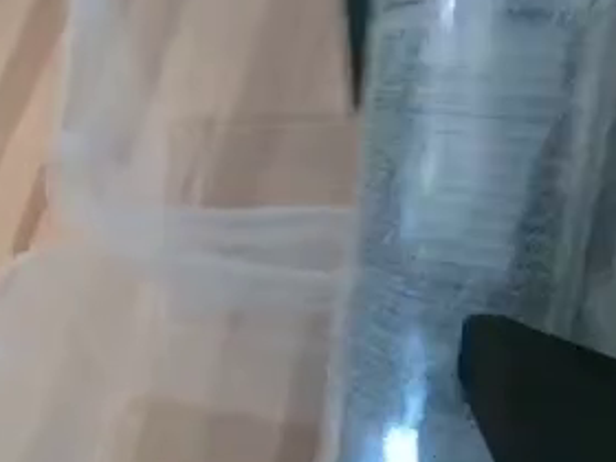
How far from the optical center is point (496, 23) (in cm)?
11.2

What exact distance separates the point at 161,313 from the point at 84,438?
0.275 feet

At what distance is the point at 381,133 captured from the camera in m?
0.125

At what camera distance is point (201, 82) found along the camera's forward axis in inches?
19.39

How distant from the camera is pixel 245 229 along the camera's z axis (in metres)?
0.281

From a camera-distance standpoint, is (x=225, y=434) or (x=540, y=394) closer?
(x=540, y=394)

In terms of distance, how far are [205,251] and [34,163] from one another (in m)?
0.238

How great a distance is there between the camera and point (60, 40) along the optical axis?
0.505 metres

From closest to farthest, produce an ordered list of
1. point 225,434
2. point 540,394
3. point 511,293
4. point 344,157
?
point 540,394 → point 511,293 → point 225,434 → point 344,157

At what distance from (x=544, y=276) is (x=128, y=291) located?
1.106 feet

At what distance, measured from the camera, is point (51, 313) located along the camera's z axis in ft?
1.349

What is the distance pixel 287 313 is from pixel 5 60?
0.284 metres

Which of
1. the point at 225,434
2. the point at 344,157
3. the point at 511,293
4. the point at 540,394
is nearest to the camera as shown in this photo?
the point at 540,394

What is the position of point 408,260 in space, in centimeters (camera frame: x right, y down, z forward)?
(1.5, 0.5, 12.2)

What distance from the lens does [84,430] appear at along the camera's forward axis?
0.382 meters

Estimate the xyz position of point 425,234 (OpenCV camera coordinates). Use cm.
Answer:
(1.8, 0.1, 12.0)

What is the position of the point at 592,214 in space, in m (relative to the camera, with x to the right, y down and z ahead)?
(0.041, -0.002, 0.115)

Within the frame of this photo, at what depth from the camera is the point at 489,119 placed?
114 mm

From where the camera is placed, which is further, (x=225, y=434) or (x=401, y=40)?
(x=225, y=434)

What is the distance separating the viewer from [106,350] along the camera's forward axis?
40.3 centimetres

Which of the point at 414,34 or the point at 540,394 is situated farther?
the point at 414,34

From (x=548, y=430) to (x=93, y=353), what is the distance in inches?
13.62

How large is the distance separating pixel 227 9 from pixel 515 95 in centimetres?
44.3
